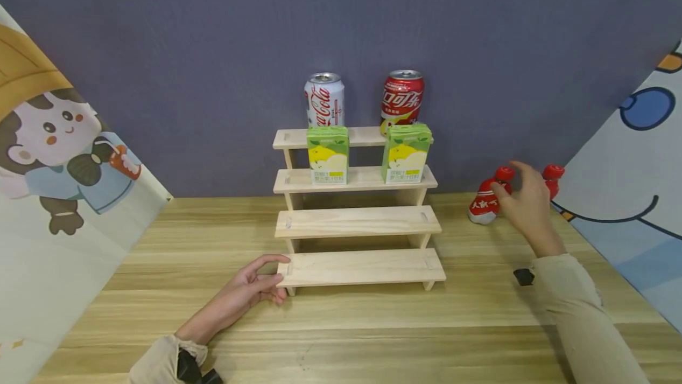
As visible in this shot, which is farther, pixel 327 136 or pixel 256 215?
pixel 256 215

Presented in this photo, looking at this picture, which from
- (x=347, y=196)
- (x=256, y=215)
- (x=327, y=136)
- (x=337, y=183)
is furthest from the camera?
(x=347, y=196)

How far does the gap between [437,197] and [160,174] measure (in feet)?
2.32

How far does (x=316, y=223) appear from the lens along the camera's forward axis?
1.491 feet

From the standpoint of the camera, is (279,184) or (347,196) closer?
(279,184)

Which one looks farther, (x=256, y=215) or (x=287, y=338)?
(x=256, y=215)

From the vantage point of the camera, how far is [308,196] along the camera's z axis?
660 mm

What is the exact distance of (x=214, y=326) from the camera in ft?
1.25

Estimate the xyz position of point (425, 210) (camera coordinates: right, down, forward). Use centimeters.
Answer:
(16.0, 4.0, 47.9)

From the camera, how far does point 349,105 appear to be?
0.47m

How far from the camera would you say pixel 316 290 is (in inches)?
18.37

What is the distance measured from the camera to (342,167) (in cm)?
42.2

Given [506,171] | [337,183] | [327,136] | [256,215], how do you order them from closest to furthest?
[327,136]
[337,183]
[506,171]
[256,215]

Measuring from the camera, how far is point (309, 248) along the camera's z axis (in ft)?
1.77

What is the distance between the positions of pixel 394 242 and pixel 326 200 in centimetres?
22.0

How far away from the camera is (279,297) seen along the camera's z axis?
1.386 feet

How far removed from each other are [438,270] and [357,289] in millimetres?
149

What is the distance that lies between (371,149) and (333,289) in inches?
13.64

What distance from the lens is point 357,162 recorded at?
23.29 inches

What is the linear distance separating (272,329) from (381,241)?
288 millimetres

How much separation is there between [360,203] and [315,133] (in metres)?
0.33

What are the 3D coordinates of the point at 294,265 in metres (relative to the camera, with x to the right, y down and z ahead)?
(-0.084, 0.148, 0.452)

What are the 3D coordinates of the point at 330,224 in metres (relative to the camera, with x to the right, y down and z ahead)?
(-0.019, 0.064, 0.451)
